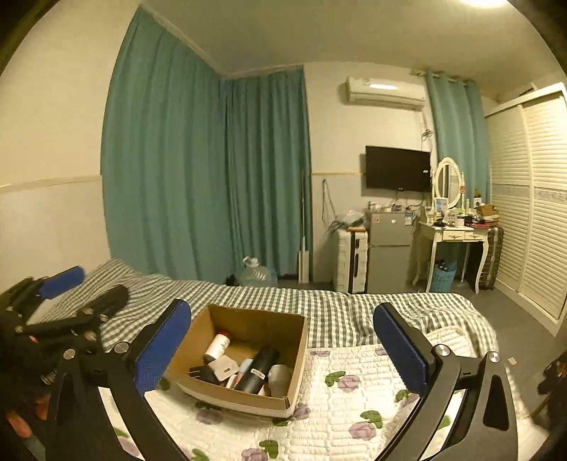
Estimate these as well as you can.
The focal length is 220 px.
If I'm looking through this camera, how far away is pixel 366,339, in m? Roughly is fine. Roughly 0.44 m
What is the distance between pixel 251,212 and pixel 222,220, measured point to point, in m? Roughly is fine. Roughly 0.34 m
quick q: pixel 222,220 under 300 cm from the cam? Yep
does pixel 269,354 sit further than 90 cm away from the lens Nope
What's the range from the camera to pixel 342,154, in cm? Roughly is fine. Roughly 206 cm
